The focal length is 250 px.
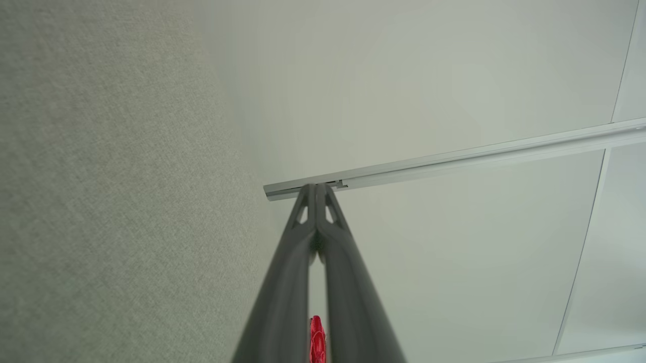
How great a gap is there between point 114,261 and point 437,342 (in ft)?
4.030

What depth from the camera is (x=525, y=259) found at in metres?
0.797

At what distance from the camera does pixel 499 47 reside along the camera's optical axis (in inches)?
22.97

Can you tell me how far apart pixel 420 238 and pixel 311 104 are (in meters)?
0.553

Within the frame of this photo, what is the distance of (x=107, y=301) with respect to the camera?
0.493 ft

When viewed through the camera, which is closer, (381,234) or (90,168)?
(90,168)

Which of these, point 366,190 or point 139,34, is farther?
point 366,190

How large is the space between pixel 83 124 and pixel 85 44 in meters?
0.061

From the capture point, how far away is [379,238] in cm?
83.3

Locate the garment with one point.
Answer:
(316, 340)

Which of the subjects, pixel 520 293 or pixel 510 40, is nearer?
pixel 510 40

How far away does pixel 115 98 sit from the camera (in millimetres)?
182

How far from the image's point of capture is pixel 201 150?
0.896 feet

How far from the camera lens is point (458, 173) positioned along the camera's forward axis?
722 millimetres

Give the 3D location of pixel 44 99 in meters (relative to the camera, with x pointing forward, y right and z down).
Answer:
(0.136, -0.162, -0.044)

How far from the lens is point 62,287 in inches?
5.08

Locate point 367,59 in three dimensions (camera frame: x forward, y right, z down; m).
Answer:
(0.615, 0.112, -0.288)

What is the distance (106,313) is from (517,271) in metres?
1.082
